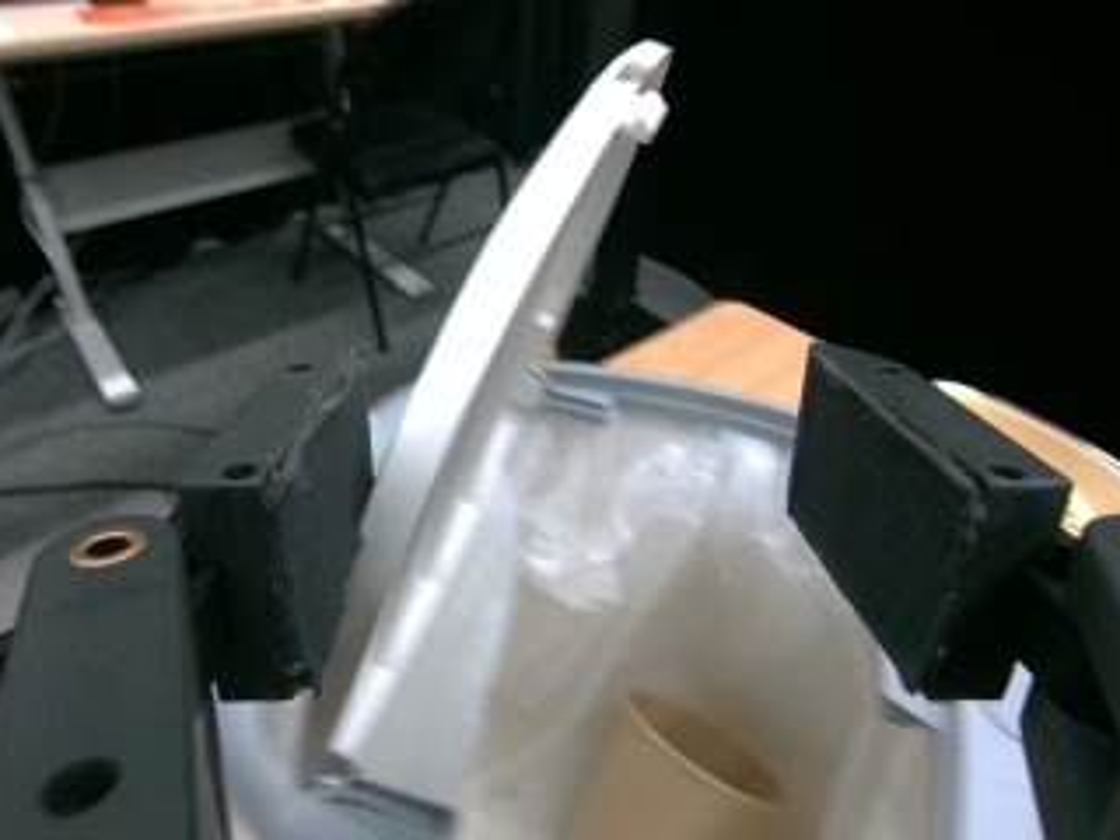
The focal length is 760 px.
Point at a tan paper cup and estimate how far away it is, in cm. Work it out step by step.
Location: (684, 785)
Opposite edges: (600, 766), (764, 766)
Apparent size = 764 - 600 = 164 px
Physical size ≈ 6.9 cm
Depth = focal length · physical size / apparent size = 760 · 6.9 / 164 = 32.0 cm
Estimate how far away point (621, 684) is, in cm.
31.8
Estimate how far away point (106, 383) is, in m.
1.701
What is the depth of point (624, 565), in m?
0.280
